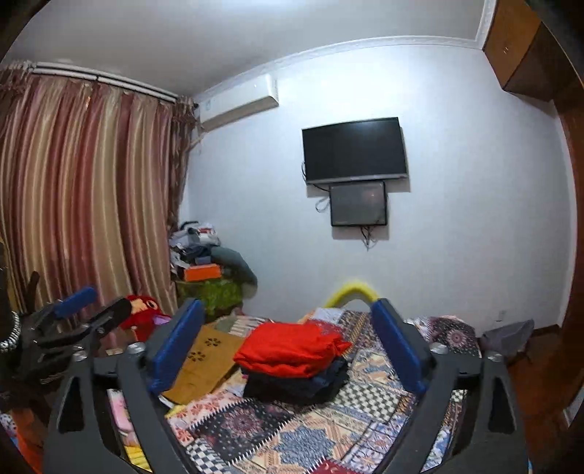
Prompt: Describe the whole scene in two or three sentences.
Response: A room with pale walls has a patterned floor covering with folded red and dark fabric lying on it. Two dark screens are mounted one above the other on the wall, with an air conditioner higher up to the left and long striped curtains beside it. Black and blue gripper fingers reach in from the lower corners.

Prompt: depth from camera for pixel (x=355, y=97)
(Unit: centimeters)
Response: 140 cm.

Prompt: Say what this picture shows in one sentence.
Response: It shows a gripper's view of a room with red fabric on a patterned floor covering, wall-mounted screens and tall curtains.

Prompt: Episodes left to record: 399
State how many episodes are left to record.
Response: 399 episodes

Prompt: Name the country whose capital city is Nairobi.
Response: Nairobi is the capital of Kenya.

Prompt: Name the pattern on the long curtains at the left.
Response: Vertical stripes

